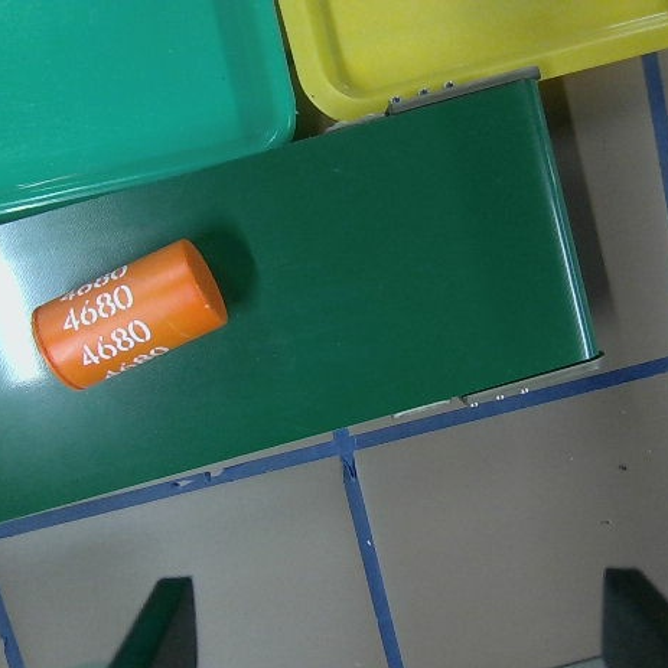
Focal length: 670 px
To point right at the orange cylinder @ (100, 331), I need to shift 12.9 centimeters to the left and 4.7 centimeters up.
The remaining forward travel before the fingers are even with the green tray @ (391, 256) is 19.7 centimeters.
